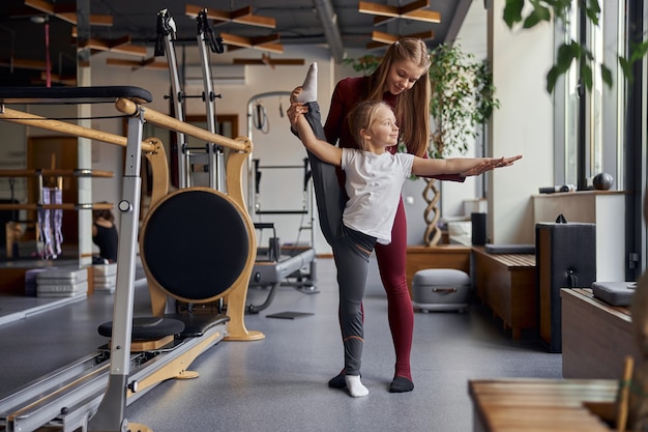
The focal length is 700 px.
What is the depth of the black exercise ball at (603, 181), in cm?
364.5
